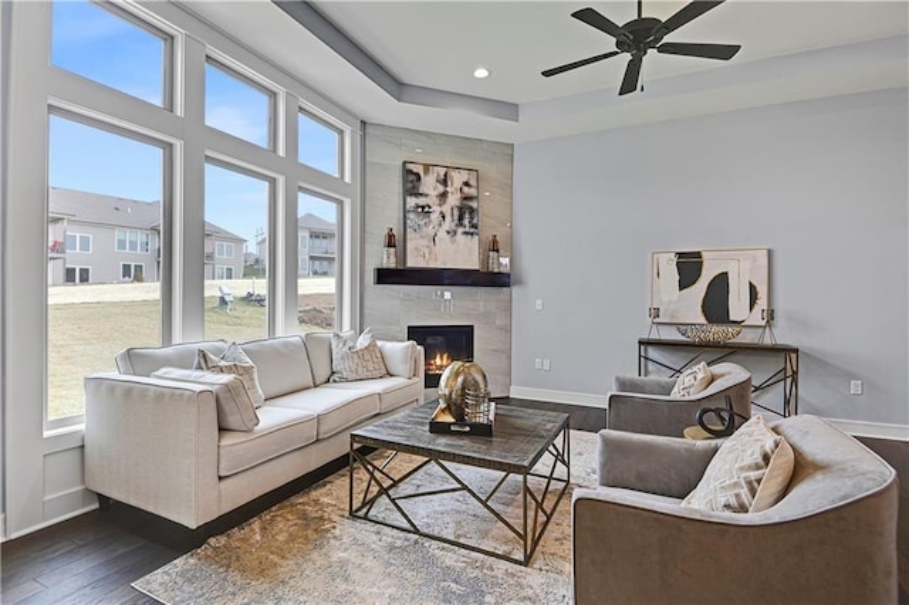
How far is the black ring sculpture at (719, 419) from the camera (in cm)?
199.4
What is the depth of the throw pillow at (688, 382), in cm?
296.1
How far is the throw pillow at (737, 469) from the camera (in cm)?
134.4
